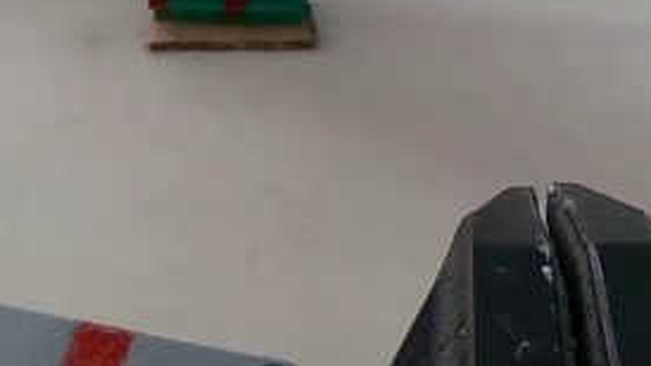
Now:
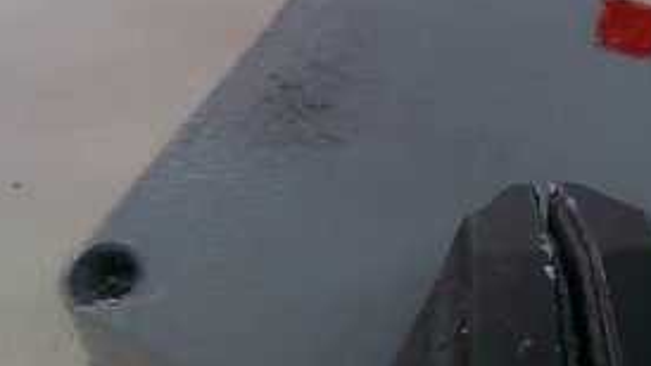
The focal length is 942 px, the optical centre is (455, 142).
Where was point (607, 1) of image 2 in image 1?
[78, 332]
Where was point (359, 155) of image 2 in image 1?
out of view
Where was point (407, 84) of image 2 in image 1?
out of view
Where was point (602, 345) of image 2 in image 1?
on the gripper
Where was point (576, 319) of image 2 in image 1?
on the gripper
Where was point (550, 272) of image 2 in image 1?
on the gripper
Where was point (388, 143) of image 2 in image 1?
out of view
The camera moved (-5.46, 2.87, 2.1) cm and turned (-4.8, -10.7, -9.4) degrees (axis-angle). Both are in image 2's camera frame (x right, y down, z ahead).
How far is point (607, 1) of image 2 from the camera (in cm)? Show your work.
Match in image 1: (78, 332)
Lens distortion: small
Without the rotation = (78, 332) rotated by (4.8, 10.7, 9.4) degrees = (255, 197)
Disparity in x = 255 − 607 = -352 px
Pixels from centre = 255 − 455 = -200 px
Depth = (focal length × move right − pixels from centre × move ahead) / disparity = (942 × (-5.46) − (-200) × 2.1) / (-352) = (-5143.32 − (-420)) / (-352) = -4723.32 / (-352) = 13.4 cm
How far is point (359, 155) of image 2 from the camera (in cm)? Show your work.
Match in image 1: out of view, so can't triangulate
Estimated depth ≈ 11.6 cm
